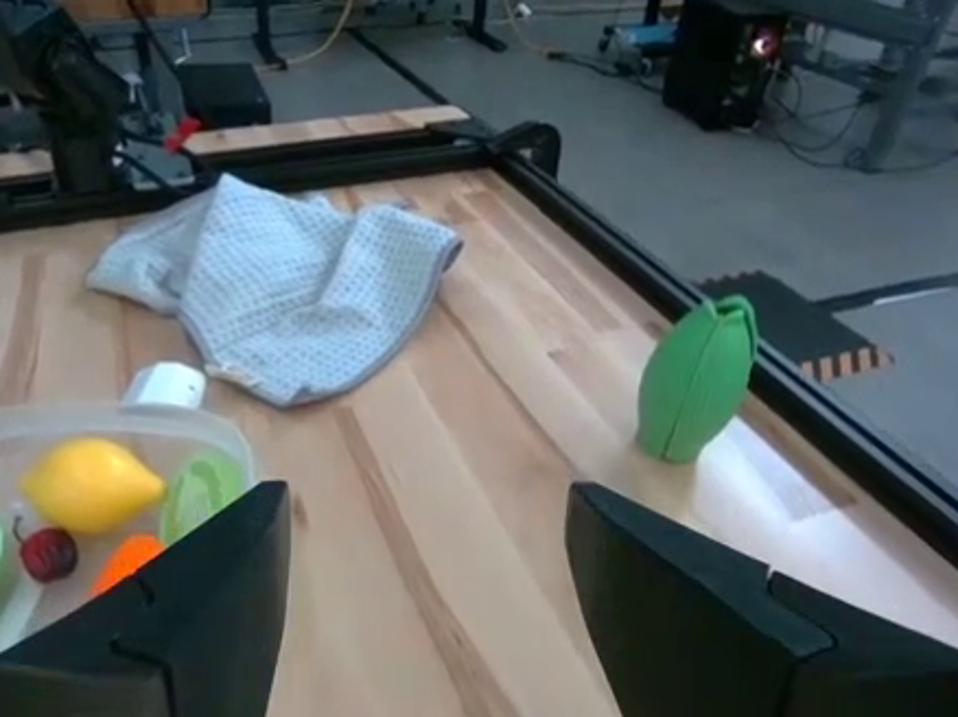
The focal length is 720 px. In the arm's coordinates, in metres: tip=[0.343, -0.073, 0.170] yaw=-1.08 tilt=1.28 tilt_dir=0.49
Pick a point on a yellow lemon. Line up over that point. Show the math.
Yellow lemon: pixel (88, 484)
Where the gripper would land: below the image
Error right in the image ≈ -0.140 m
Error up in the image ≈ 0.150 m
Image right, in the arm's axes = (cos(yaw), sin(yaw)) = (cos(-1.08), sin(-1.08)) = (0.471, -0.882)
Image up, in the arm's axes = (-sin(yaw), cos(yaw)) = (0.882, 0.471)
Move = error right · image right + error up · image up = -0.140 · (0.471, -0.882) + 0.150 · (0.882, 0.471) = (0.066, 0.194) m
Goal = tip + move = (0.343, -0.073) + (0.066, 0.194) = (0.409, 0.121) m
Length of the move = √(0.066² + 0.194²) = 0.205 m
Lined up to begin with (within 0.02 m)? 0.205 ≥ 0.02, so no
